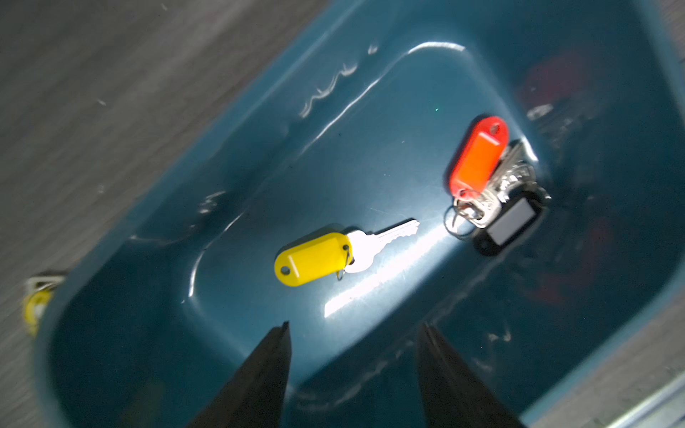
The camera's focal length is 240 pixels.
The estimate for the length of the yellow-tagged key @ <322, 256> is 5cm.
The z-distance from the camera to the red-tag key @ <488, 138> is 14cm.
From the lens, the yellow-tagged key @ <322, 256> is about 14cm away.
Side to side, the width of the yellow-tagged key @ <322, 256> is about 2cm.
